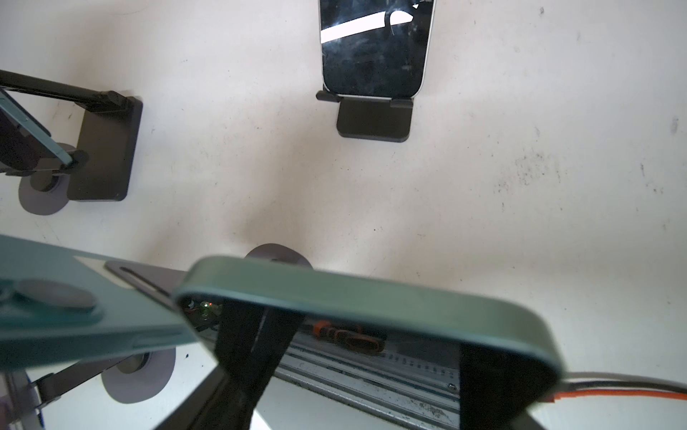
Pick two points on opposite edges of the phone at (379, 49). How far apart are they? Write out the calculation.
True size ≈ 9.5 cm
Opposite edges: (321, 49), (427, 49)
Size in the image = 427 − 321 = 106 px
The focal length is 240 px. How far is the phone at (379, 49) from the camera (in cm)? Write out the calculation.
Distance = focal length × true size ÷ size in the image = 240 × 9.5 ÷ 106 = 21.5 cm
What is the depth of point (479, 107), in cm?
23.0
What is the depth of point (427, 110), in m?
0.237
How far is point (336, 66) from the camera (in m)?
0.231
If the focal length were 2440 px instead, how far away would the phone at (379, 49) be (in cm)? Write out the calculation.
Distance = focal length × true size ÷ size in the image = 2440 × 9.5 ÷ 106 = 218.7 cm
